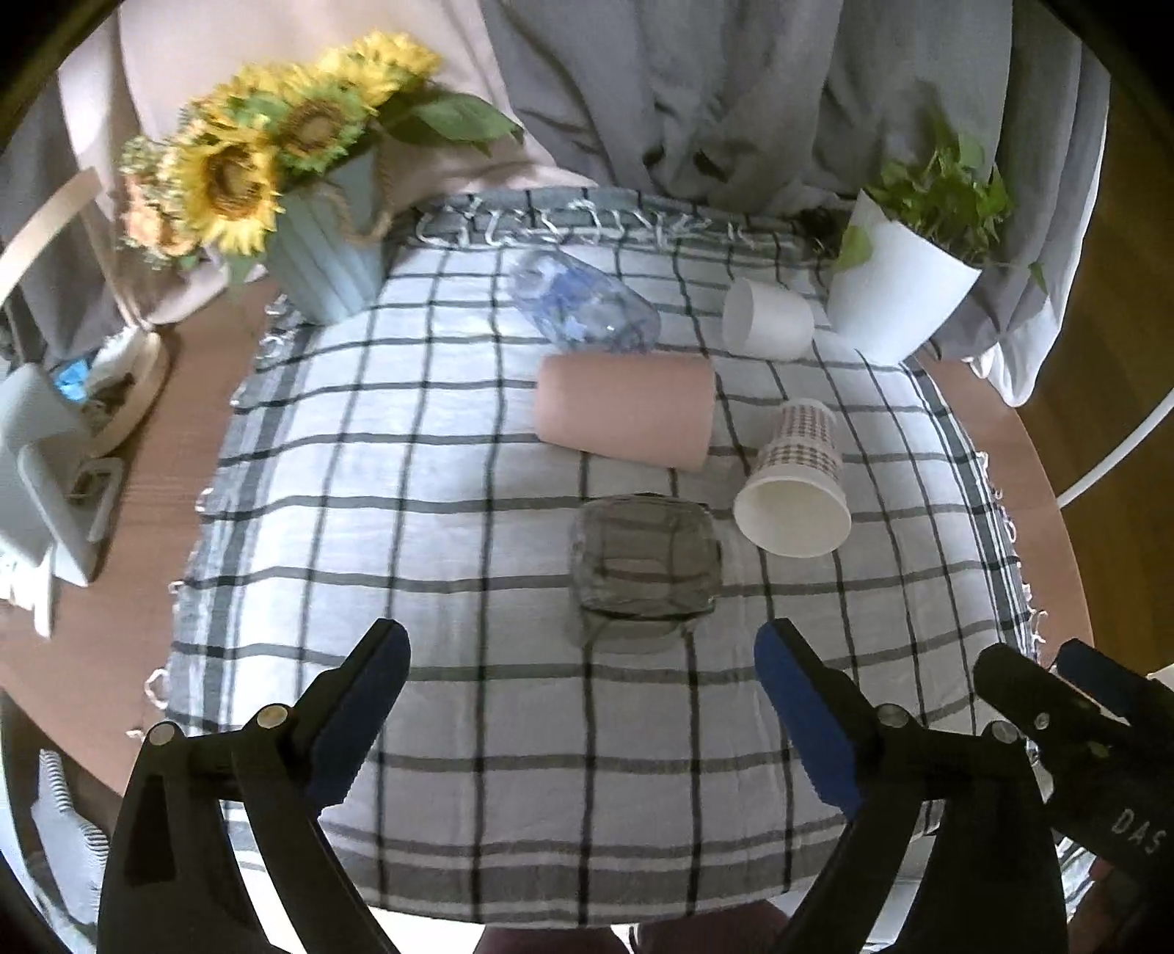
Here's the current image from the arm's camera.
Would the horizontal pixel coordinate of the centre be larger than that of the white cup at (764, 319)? no
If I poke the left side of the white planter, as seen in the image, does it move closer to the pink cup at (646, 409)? no
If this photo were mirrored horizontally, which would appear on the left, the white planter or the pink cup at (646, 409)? the white planter
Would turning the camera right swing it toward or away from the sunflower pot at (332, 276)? away from
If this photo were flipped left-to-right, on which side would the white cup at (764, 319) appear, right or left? left
